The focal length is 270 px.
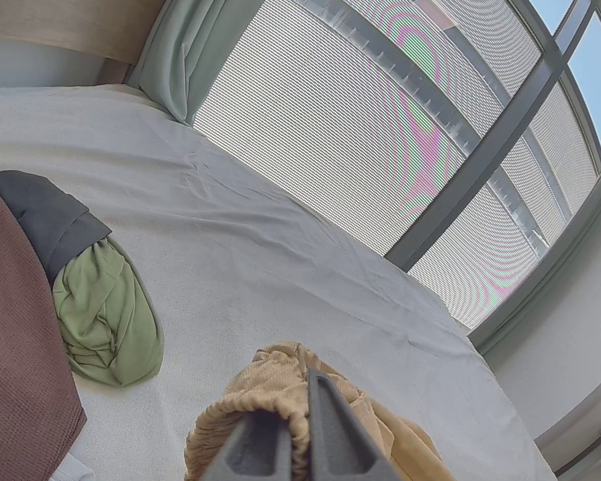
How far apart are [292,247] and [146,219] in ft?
1.24

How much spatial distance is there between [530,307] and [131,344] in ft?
7.31

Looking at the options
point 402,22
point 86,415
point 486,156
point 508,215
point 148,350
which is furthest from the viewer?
point 508,215

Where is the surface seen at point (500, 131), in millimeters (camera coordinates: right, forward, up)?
(1096, 1183, 587)

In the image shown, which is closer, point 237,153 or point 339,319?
point 339,319

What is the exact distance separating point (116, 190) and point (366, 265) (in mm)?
853

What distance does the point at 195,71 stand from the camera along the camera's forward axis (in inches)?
33.90

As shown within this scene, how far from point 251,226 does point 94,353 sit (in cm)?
44.7

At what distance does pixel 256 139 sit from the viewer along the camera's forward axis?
111.2 centimetres

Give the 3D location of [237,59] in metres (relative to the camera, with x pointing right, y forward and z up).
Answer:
(-0.255, 0.937, 0.739)

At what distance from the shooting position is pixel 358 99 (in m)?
1.10

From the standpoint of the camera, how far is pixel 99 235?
0.25 meters

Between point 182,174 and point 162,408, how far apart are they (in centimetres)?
50.8

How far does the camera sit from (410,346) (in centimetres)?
64.3

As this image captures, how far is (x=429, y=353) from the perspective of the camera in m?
0.69

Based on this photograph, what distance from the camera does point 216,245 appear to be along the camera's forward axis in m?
0.45

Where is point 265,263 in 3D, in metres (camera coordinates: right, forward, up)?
(-0.068, 0.517, -0.045)

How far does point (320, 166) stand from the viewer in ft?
4.01

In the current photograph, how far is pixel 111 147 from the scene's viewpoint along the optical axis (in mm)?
440

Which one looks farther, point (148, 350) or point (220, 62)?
point (220, 62)

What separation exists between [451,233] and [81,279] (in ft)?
5.21

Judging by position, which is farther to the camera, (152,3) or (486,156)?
(486,156)

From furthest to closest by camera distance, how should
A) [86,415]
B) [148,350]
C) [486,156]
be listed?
[486,156]
[148,350]
[86,415]
